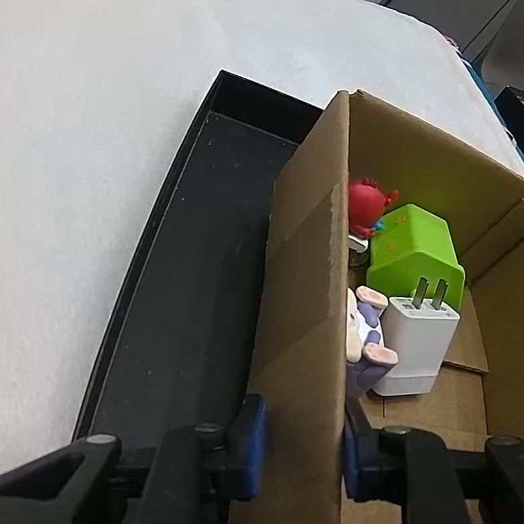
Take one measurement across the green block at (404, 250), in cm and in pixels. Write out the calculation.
Actual size: about 4.8 cm
Opposite edges: (369, 243), (457, 262)
Size in pixels = sqrt((457 - 369)^2 + (262 - 243)^2) = 90 px
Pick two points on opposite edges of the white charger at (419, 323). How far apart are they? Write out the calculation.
Actual size: about 6.1 cm
Opposite edges: (410, 394), (425, 279)
Size in pixels = sqrt((425 - 410)^2 + (394 - 279)^2) = 116 px
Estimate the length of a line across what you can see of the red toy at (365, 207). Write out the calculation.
Actual size: about 2.9 cm
Opposite edges: (355, 234), (376, 183)
Size in pixels = sqrt((376 - 355)^2 + (234 - 183)^2) = 55 px
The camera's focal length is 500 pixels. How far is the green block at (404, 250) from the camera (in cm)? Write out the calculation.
Depth = focal length * actual size / size in pixels = 500 * 4.8 / 90 = 26.7 cm
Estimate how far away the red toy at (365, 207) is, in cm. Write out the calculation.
Depth = focal length * actual size / size in pixels = 500 * 2.9 / 55 = 26.4 cm
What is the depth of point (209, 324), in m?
0.240
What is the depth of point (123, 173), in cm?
26.2
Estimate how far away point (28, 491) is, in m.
0.070
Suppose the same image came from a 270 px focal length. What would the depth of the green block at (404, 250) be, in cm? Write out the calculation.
Depth = focal length * actual size / size in pixels = 270 * 4.8 / 90 = 14.4 cm
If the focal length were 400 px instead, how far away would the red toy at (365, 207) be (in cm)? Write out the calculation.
Depth = focal length * actual size / size in pixels = 400 * 2.9 / 55 = 21.1 cm
